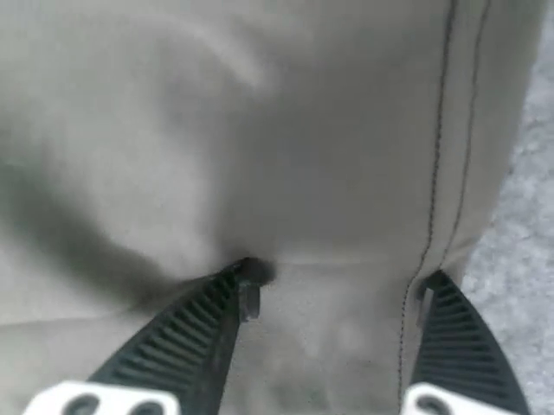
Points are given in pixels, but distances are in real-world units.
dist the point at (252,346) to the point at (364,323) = 1.6 inches
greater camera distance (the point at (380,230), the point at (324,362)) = The point at (324,362)
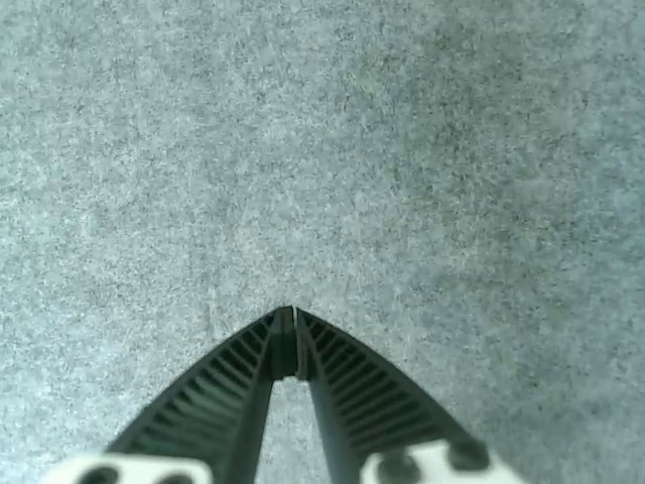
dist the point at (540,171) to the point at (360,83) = 4.3 inches
